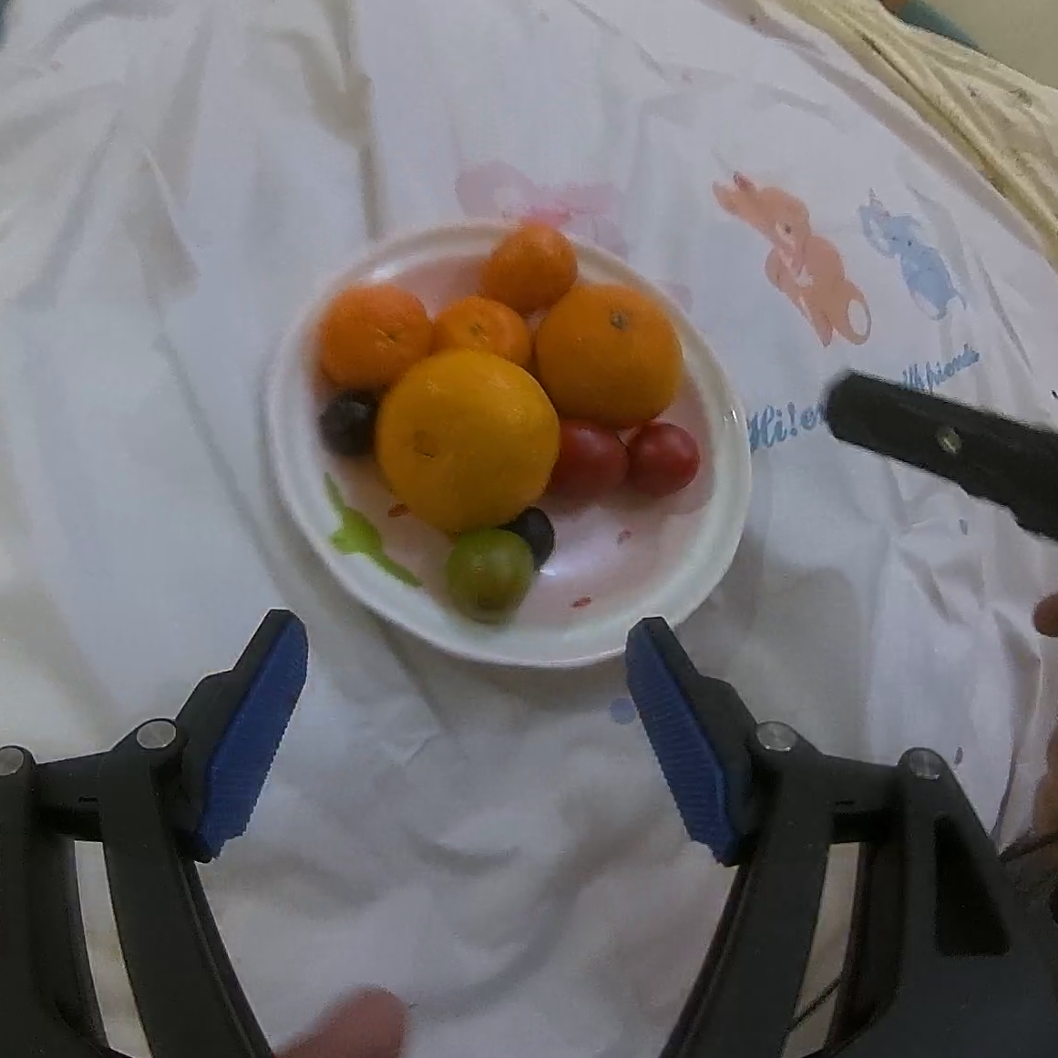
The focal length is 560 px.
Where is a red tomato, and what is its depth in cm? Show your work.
Pixel: (661, 451)
Edges: (664, 423), (664, 496)
Size in pixels = 496 - 423 = 73 px
Physical size ≈ 3.0 cm
Distance from the camera = focal length × physical size / size in pixels = 560 × 3.0 / 73 = 23.0 cm
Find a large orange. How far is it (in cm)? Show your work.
Pixel: (468, 426)
Edges: (395, 495), (538, 384)
Size in pixels = √((538 - 395)² + (495 - 384)²) = 181 px
Physical size ≈ 6.0 cm
Distance from the camera = focal length × physical size / size in pixels = 560 × 6.0 / 181 = 18.6 cm
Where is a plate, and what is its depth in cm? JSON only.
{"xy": [631, 558], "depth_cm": 21.8}
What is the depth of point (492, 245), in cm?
24.5
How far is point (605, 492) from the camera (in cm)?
21.7
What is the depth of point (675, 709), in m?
0.084
